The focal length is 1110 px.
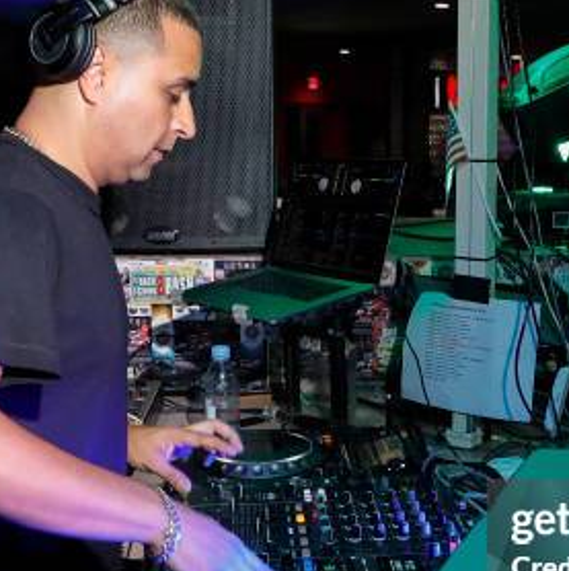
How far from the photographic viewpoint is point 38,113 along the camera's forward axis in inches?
52.6

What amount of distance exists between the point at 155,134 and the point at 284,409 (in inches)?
40.2

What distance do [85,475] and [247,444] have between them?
2.62 ft

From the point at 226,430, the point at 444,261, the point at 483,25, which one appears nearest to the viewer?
the point at 226,430

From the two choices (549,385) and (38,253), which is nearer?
(38,253)

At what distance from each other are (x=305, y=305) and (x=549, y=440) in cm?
52

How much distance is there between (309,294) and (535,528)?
1293mm

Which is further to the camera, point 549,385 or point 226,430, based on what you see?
point 549,385

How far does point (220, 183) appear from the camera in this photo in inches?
98.4

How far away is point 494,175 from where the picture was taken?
2.08m

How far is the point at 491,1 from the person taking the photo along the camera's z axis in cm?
205

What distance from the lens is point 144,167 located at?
1407mm

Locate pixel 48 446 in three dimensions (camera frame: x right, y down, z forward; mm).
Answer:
(-221, 152, 1058)

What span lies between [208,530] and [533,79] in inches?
65.5

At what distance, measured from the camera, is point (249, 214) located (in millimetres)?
2515

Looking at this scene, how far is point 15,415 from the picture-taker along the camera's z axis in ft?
4.02

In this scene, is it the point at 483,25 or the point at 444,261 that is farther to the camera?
the point at 444,261

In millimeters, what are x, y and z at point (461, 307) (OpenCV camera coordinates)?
(334, 41, 2073)

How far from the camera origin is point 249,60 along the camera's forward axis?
245 centimetres

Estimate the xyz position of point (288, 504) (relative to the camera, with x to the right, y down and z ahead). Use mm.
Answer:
(6, 312, 1573)

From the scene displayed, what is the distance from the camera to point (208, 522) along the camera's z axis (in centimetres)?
108

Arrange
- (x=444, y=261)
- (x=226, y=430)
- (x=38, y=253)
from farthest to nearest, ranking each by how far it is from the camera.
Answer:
1. (x=444, y=261)
2. (x=226, y=430)
3. (x=38, y=253)

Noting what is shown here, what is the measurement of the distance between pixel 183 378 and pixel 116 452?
3.58 ft
